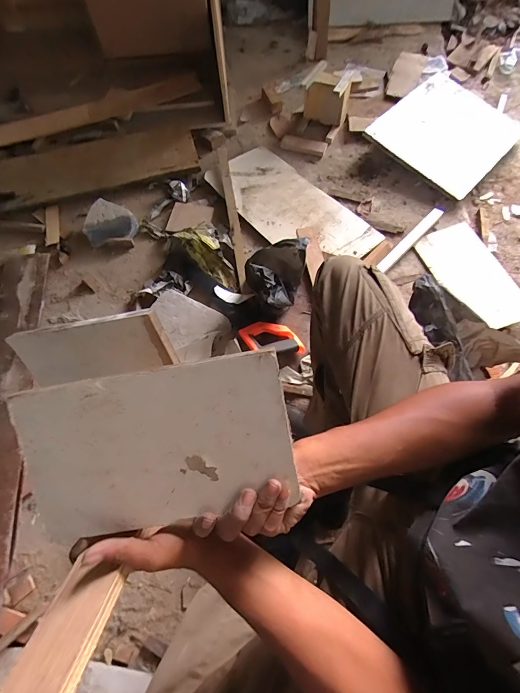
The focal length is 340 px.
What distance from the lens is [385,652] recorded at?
0.324 metres

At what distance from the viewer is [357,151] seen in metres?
1.165

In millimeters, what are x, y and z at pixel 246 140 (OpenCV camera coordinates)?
(-45, -700, 1158)

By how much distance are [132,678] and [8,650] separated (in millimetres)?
235

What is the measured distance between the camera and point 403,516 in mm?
399

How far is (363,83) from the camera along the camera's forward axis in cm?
129.1

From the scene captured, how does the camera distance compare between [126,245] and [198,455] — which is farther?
[126,245]

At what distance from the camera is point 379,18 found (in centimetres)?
158.7

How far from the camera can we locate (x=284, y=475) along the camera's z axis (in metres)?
0.310

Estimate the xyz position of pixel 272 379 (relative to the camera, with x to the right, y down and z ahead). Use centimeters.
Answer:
(1.1, 2.9, 29.9)

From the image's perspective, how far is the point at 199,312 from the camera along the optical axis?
85.1 cm

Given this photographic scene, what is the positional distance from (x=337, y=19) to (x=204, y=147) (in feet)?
3.821

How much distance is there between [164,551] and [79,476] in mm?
105

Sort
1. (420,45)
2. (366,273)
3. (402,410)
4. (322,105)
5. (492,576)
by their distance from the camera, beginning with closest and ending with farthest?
(492,576), (402,410), (366,273), (322,105), (420,45)

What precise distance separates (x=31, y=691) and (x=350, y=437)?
32.2cm

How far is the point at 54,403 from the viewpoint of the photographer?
12.09 inches

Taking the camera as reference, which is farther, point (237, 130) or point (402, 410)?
point (237, 130)

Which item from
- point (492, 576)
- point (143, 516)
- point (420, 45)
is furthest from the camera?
point (420, 45)

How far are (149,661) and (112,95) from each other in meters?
1.510

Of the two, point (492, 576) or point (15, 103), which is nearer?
point (492, 576)

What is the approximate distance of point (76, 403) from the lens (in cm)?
30.4

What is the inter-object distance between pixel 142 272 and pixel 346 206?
0.649 metres

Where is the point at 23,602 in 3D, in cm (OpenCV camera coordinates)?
(-47.0, 50.9, 67.9)
